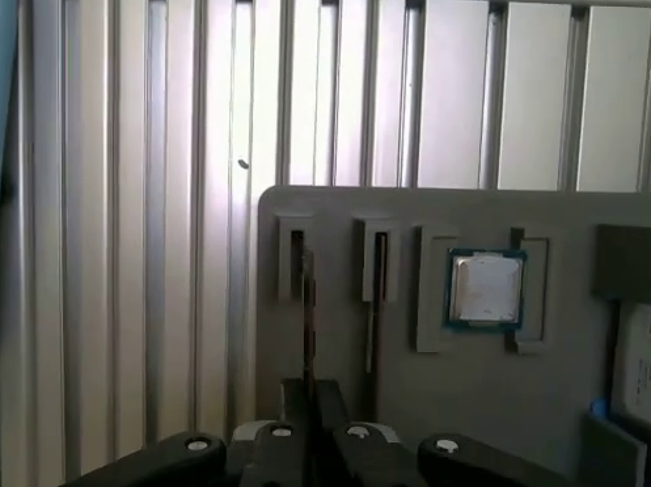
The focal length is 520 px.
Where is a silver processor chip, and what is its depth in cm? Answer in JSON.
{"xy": [486, 279], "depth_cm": 23.3}
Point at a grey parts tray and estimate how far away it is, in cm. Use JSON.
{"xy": [515, 390], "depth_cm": 25.0}
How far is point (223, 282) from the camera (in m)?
0.249
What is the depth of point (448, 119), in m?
0.245
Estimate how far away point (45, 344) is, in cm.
24.9
